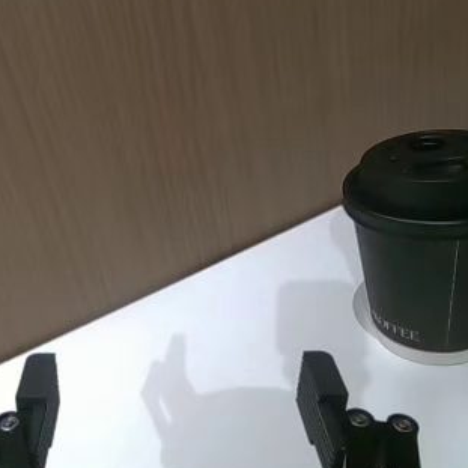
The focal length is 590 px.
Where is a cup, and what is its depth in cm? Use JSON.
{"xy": [444, 249], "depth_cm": 26.4}
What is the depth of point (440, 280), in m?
0.276
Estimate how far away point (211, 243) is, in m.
0.443
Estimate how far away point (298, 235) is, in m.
0.456
